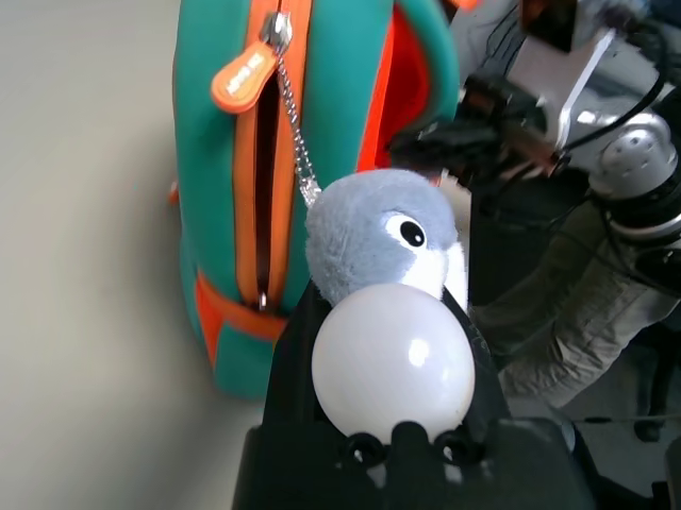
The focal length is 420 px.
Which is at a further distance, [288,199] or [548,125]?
[548,125]

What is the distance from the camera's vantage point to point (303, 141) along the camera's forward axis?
0.516 feet

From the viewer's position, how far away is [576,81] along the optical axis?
10.13 inches

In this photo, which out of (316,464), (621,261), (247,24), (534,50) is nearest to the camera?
(316,464)

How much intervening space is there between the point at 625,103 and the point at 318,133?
0.25 metres

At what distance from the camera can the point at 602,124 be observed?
0.954ft

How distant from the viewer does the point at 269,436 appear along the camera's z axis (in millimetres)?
64

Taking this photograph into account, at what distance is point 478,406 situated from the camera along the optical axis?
77 millimetres

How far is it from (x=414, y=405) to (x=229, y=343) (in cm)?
16.4

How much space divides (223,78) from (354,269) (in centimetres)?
8.2

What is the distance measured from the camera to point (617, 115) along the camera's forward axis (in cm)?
28.9

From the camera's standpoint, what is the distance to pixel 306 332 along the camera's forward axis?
0.308ft

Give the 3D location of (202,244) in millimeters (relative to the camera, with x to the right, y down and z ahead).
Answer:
(-62, -6, 185)

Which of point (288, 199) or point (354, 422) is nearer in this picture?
point (354, 422)

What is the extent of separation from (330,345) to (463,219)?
42.3 centimetres

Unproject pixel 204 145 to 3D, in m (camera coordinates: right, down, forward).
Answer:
(-0.053, -0.044, 0.161)

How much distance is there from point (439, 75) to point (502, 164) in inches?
4.04

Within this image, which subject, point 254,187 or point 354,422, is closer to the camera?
point 354,422

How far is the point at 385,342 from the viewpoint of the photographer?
0.253 ft

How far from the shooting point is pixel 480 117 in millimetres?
282

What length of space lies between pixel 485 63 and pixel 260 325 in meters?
2.09

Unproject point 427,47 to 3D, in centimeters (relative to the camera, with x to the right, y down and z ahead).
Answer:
(4.0, -10.0, 19.7)

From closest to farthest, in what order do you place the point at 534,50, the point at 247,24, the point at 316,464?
the point at 316,464 < the point at 247,24 < the point at 534,50
